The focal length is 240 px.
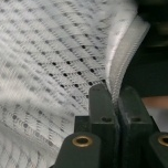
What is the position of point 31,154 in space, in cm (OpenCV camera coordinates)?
(-3.0, 4.0, 13.7)

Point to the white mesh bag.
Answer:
(17, 57)

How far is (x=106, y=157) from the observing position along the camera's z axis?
0.254 feet

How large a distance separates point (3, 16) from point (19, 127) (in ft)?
0.217

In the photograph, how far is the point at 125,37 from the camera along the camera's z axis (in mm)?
109

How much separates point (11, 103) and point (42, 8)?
58 millimetres

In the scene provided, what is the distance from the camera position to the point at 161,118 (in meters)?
0.203

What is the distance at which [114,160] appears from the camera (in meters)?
0.078

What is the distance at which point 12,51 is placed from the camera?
0.134m

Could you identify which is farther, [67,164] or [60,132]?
[60,132]

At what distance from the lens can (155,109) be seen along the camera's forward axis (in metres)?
0.206

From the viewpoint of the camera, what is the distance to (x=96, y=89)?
0.101m

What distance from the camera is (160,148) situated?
0.066 metres

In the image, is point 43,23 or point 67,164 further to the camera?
point 43,23

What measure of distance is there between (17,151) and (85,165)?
8.9 cm

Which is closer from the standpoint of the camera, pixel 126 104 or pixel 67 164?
pixel 67 164

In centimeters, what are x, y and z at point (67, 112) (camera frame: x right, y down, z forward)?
(-0.8, 1.4, 12.2)
